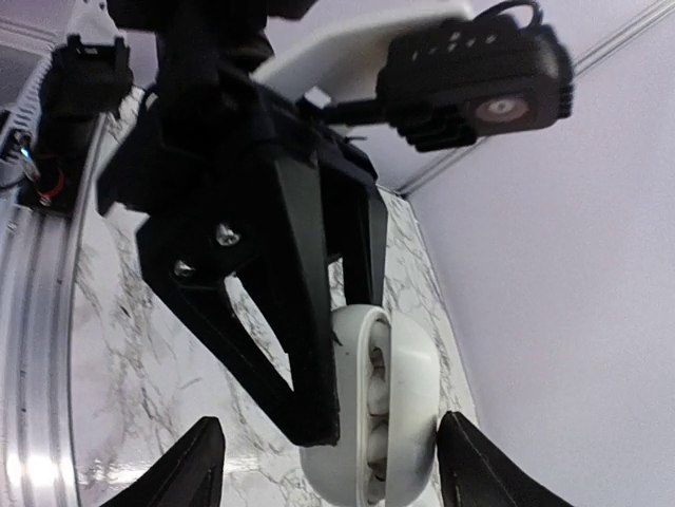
- Check whether the distance from the camera to the surface at (408,419) is below 0.041m. Return a boolean.
- False
- What depth would a depth sensor at the camera report for the surface at (526,345)?
- 0.646m
- between the surface at (399,442) and the surface at (23,205) which is further from camera
- The surface at (23,205)
- From this vantage point, how far off is the surface at (118,102)?
- 0.289m
- From the camera, how far is the surface at (355,26)?
- 0.089m
- How far away does the surface at (280,145) sit from the point where this was shot?
- 0.087m
- Now find how far the surface at (408,419) is from the surface at (118,102).
- 0.353m
